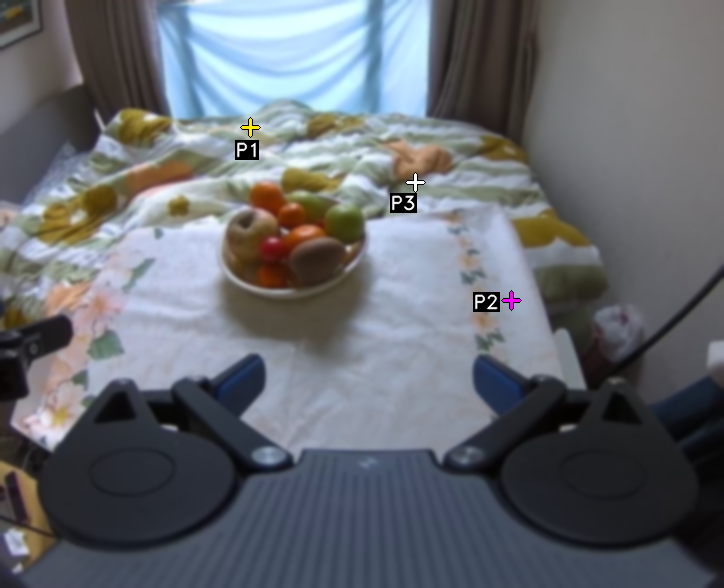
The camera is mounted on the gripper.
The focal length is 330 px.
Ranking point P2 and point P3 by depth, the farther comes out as point P3.
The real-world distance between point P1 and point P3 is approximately 0.62 m.
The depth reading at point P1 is 1.06 m.
